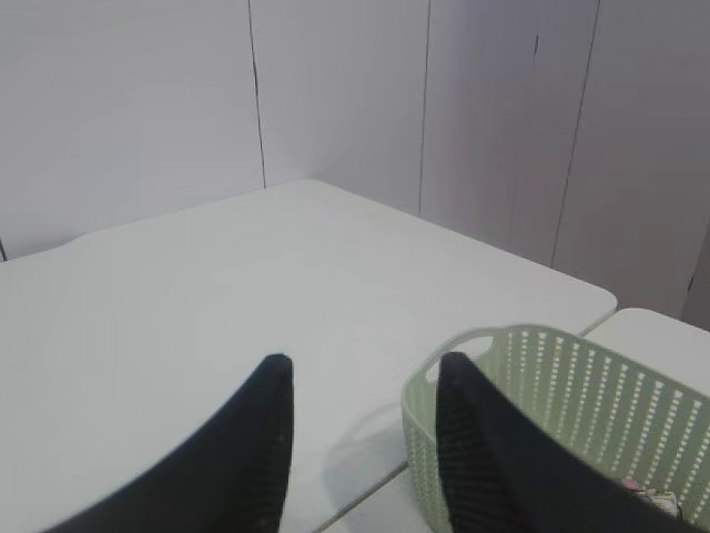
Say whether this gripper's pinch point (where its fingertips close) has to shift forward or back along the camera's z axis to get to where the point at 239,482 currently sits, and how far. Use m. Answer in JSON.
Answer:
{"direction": "back", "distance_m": 0.047}

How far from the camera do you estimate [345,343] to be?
53.2 centimetres

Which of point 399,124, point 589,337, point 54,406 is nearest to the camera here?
point 54,406

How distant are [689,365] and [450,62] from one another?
0.765 metres

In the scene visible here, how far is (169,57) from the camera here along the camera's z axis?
74.7 centimetres

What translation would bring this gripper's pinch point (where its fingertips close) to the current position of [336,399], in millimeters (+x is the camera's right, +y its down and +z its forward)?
(-18, 95, 339)

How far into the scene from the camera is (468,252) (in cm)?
71.5

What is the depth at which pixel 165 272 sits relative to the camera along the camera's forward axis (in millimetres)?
667

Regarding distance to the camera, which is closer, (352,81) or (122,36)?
(122,36)

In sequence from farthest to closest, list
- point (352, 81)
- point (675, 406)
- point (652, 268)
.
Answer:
point (652, 268) > point (352, 81) > point (675, 406)

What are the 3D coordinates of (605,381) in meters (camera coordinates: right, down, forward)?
(0.169, 0.090, 0.373)

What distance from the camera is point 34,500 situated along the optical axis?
371 mm

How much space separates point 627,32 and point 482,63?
347 mm

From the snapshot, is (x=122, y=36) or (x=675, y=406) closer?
(x=675, y=406)

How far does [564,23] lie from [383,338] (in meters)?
1.044

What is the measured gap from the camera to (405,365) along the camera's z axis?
1.640ft

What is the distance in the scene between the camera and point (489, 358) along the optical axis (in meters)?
0.392

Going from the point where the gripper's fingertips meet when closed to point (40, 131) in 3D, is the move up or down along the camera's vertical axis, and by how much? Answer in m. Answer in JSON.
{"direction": "up", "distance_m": 0.176}

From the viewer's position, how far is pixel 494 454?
80mm

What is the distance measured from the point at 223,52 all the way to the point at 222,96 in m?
0.061

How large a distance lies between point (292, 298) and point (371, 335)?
11.4 centimetres

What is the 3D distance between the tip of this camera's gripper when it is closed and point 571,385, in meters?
0.317

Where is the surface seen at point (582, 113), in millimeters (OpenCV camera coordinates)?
(561, -332, 1358)

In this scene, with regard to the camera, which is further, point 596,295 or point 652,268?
point 652,268

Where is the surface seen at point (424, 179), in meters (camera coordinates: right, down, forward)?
(0.147, -0.148, 1.169)

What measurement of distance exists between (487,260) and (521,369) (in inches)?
11.88

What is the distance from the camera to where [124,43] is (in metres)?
0.707
